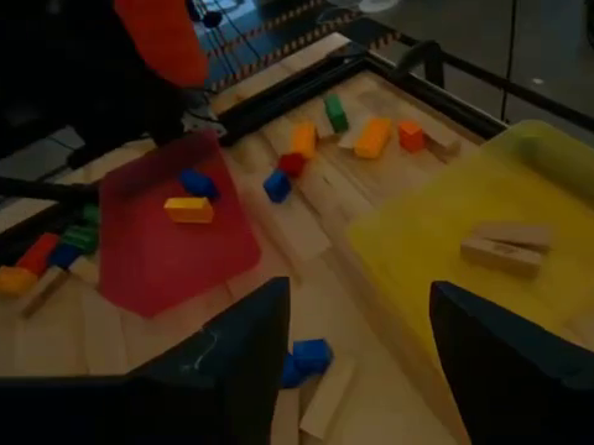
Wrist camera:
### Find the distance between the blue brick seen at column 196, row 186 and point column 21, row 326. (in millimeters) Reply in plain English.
Measured in 3D, the distance from the blue brick seen at column 196, row 186 to point column 21, row 326 is 299 mm.

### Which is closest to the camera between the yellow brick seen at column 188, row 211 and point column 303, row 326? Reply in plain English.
In the comparison between the yellow brick seen at column 188, row 211 and point column 303, row 326, the closer to the camera is point column 303, row 326.

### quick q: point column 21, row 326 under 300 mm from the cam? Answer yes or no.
no

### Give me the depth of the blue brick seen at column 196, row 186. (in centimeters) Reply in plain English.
The blue brick seen at column 196, row 186 is at a depth of 59.2 cm.

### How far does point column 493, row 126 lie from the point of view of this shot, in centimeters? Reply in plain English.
Along the camera's viewing axis, point column 493, row 126 is 51.6 cm out.

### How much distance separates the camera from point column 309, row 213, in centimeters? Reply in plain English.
The camera is separated from point column 309, row 213 by 53.8 cm.

